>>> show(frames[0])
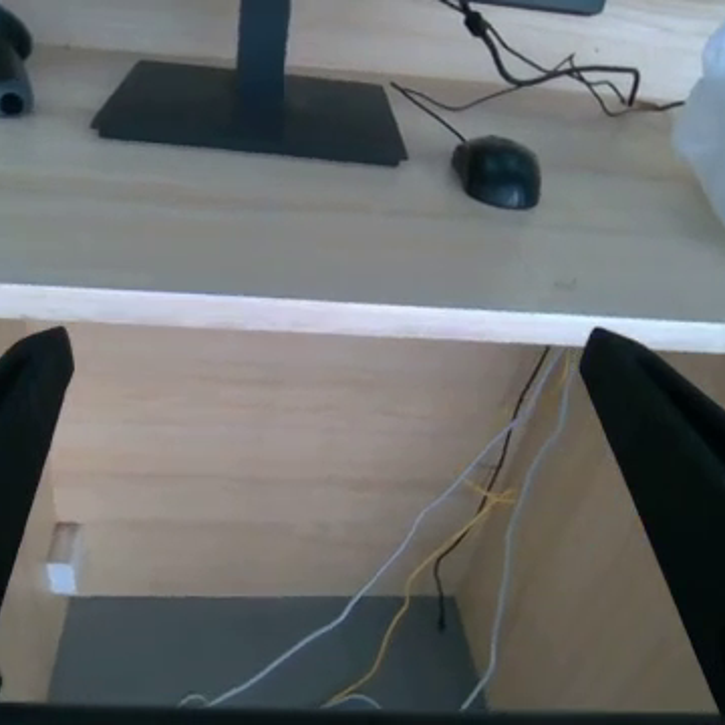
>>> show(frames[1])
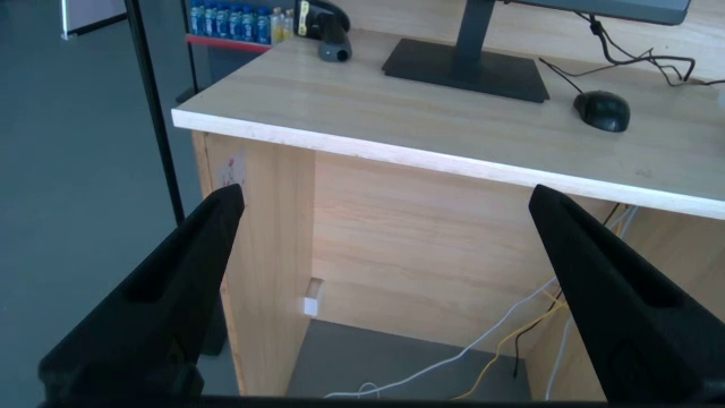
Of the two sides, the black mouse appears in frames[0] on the right.
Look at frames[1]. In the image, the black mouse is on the right.
